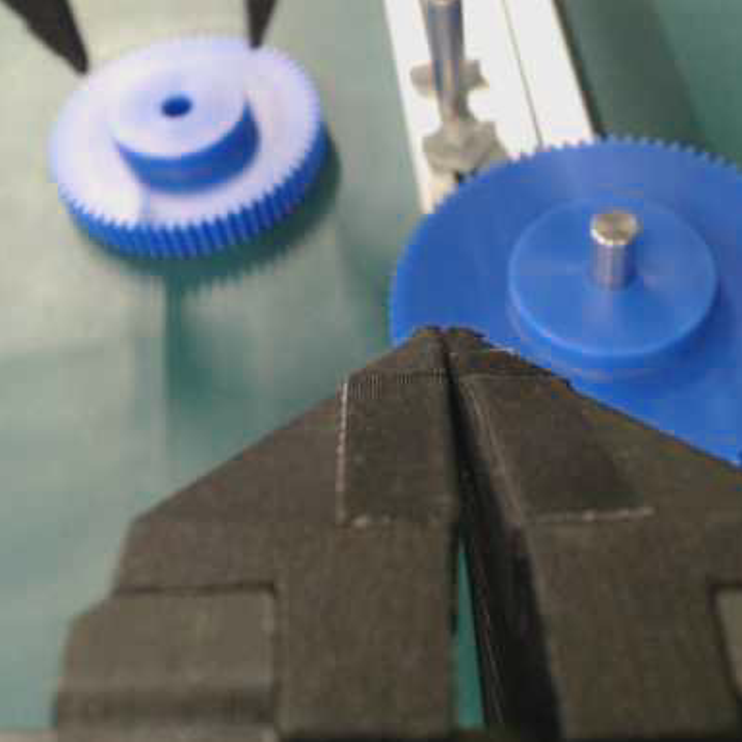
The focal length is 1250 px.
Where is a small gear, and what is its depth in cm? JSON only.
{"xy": [189, 143], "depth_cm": 44.0}
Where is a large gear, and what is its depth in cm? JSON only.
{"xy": [715, 349], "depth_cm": 32.6}
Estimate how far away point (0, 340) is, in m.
0.429
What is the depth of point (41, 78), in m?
0.512
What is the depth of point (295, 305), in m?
0.422
